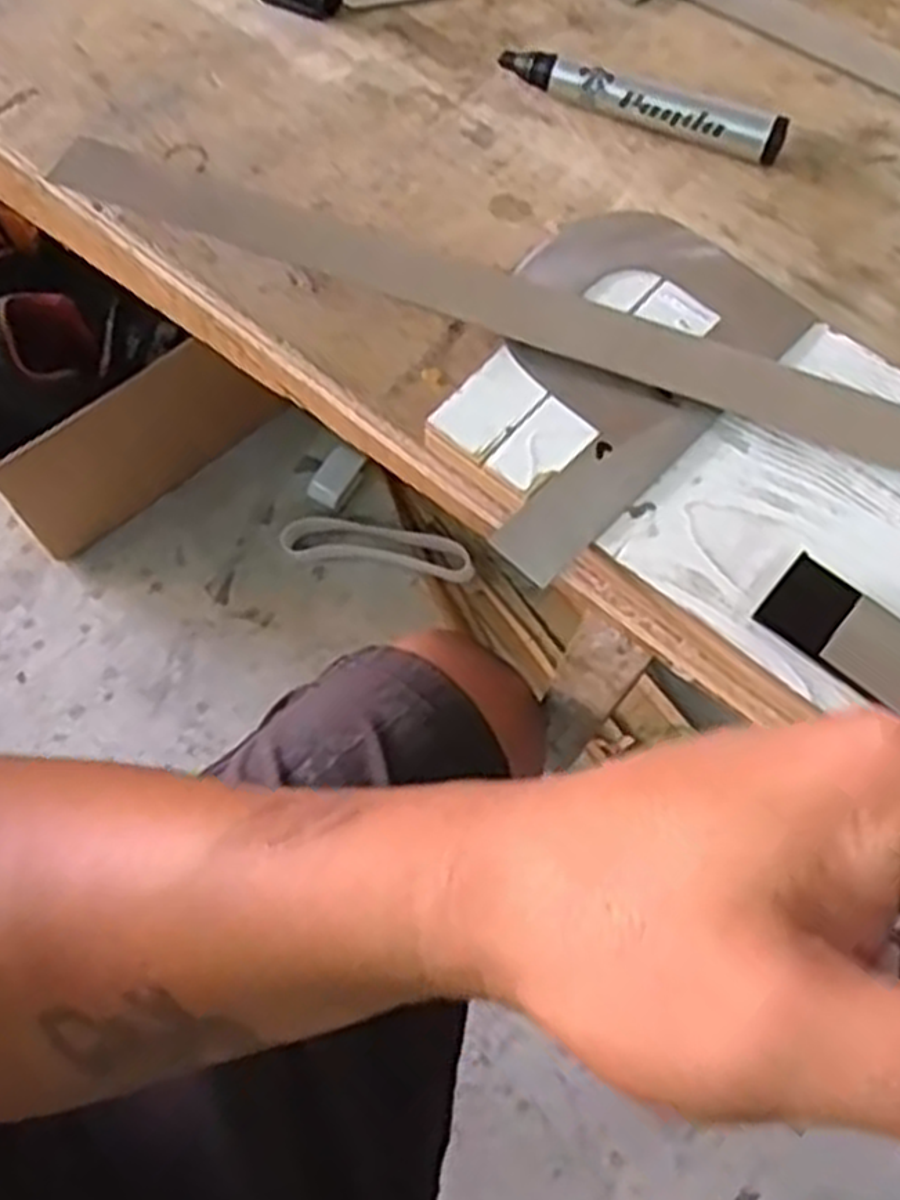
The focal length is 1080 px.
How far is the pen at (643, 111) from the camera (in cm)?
43.3
